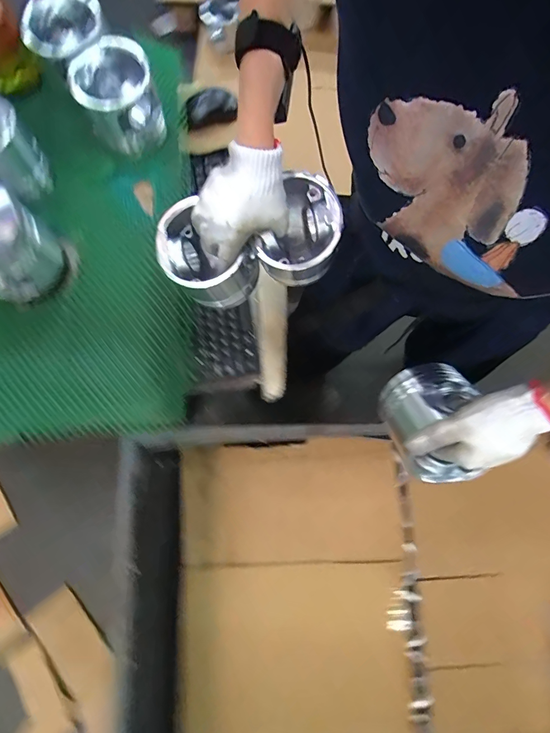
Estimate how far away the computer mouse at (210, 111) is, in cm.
65.7
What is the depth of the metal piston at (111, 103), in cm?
56.5
